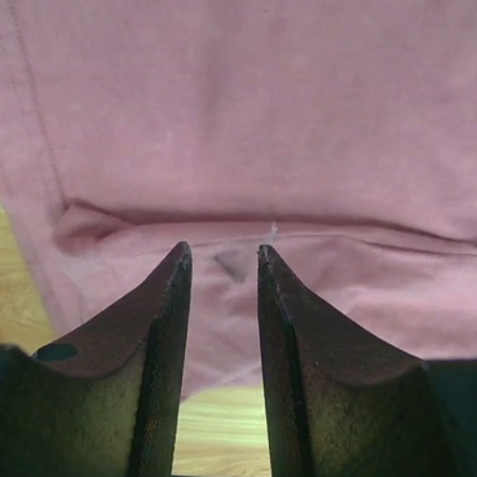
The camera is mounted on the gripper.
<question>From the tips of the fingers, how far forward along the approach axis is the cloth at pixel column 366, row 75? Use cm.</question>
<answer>6.5</answer>
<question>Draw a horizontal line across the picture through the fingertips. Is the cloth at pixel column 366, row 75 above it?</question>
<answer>yes</answer>
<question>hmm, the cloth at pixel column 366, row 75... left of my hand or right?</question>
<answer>right</answer>
